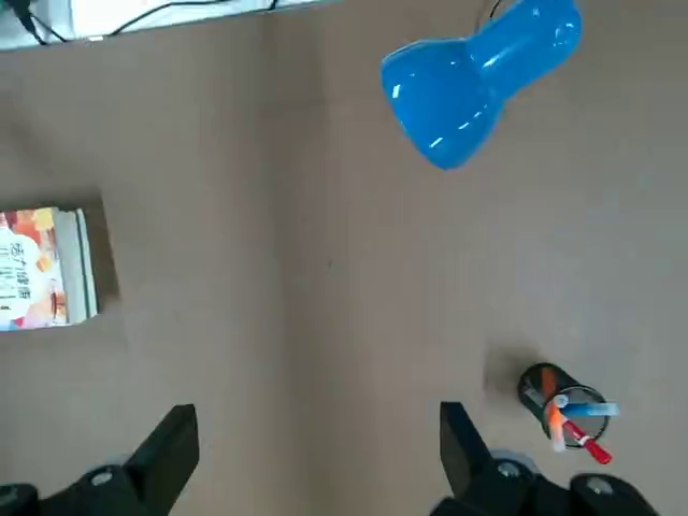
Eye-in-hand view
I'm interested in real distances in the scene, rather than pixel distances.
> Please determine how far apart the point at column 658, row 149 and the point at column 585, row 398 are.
Around 0.372 m.
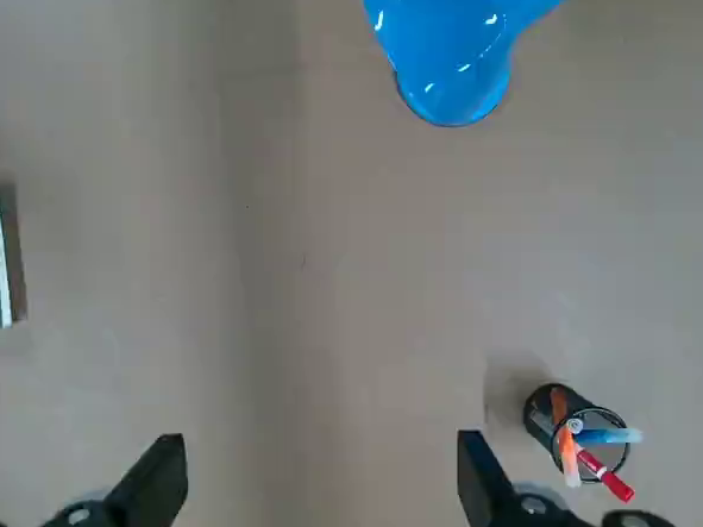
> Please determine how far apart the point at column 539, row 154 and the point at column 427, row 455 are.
Around 0.414 m.
